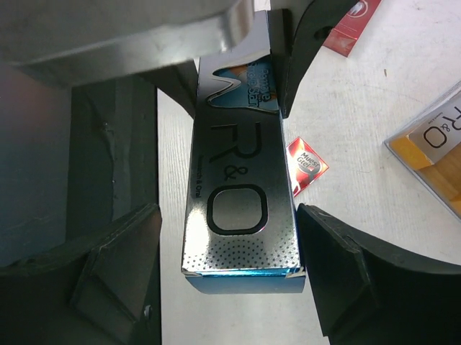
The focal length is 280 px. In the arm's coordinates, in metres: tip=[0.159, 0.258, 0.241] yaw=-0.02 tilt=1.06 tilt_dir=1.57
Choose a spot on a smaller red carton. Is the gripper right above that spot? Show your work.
Smaller red carton: at (343, 37)
Spot straight below the gripper: (223, 207)
Error right in the picture ~ 0.157 m
Error up in the picture ~ 0.253 m
Picture right, in the arm's axes = (cos(yaw), sin(yaw)) = (cos(-0.02), sin(-0.02)) = (1.000, -0.020)
Picture up, in the arm's axes = (-sin(yaw), cos(yaw)) = (0.020, 1.000)
Move = error right * picture right + error up * picture up = 0.157 * (1.000, -0.020) + 0.253 * (0.020, 1.000) = (0.162, 0.250) m
Target = tip + move = (0.159, 0.258) + (0.162, 0.250) = (0.321, 0.508) m
Length of the move = sqrt(0.162**2 + 0.250**2) = 0.298 m
Lined up (within 0.02 m)? 0.298 >= 0.02, so no
